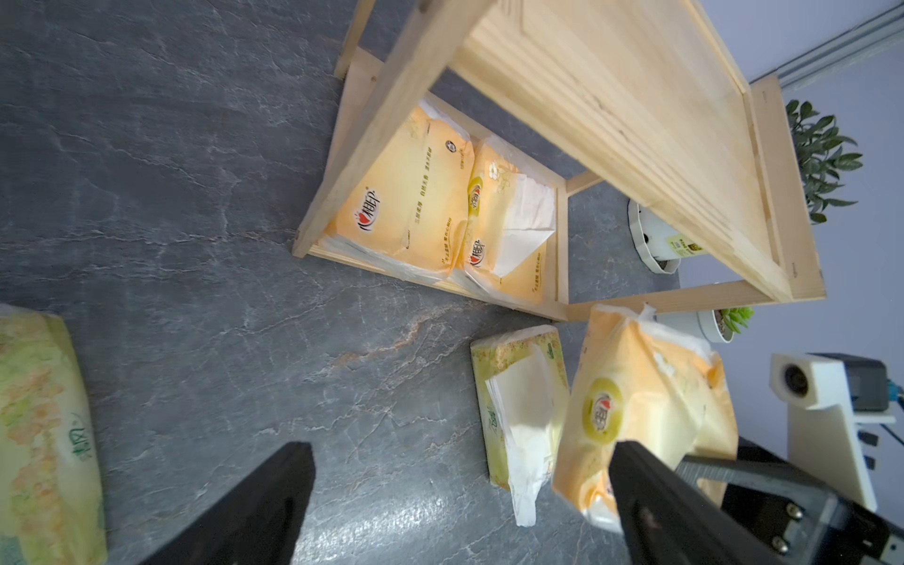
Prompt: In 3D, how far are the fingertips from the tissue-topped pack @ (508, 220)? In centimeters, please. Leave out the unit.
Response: 23.1

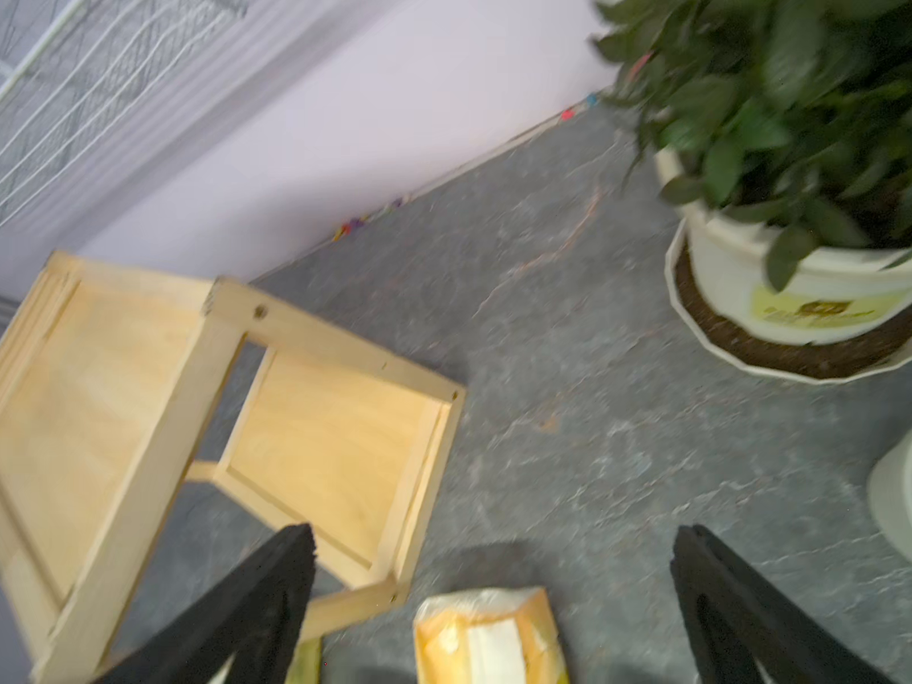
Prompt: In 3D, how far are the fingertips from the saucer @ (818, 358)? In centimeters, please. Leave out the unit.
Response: 26.9

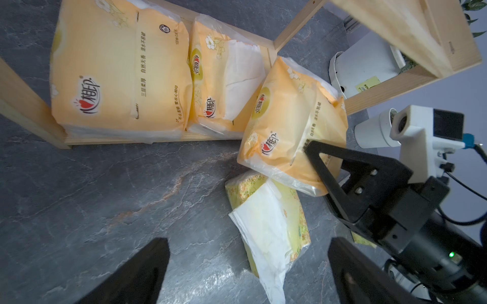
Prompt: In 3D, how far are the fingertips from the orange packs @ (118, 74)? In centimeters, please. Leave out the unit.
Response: 16.4

